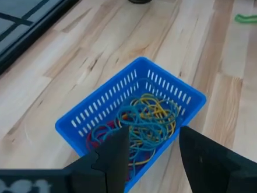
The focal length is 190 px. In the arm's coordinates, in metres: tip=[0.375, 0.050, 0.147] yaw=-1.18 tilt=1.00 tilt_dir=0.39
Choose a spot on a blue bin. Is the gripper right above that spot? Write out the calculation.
Blue bin: pixel (84, 116)
Where the gripper would land: (147, 192)
Offset right in the image ≈ -0.081 m
Offset up in the image ≈ 0.082 m
Image right, in the arm's axes = (cos(yaw), sin(yaw)) = (cos(-1.18), sin(-1.18)) = (0.381, -0.925)
Image up, in the arm's axes = (-sin(yaw), cos(yaw)) = (0.925, 0.381)
Move = offset right × image right + offset up × image up = -0.081 × (0.381, -0.925) + 0.082 × (0.925, 0.381) = (0.045, 0.106) m
Goal = tip + move = (0.375, 0.050) + (0.045, 0.106) = (0.420, 0.156) m
Length of the move = √(0.045² + 0.106²) = 0.115 m
Lined up (within 0.02 m)? 0.115 ≥ 0.02, so no
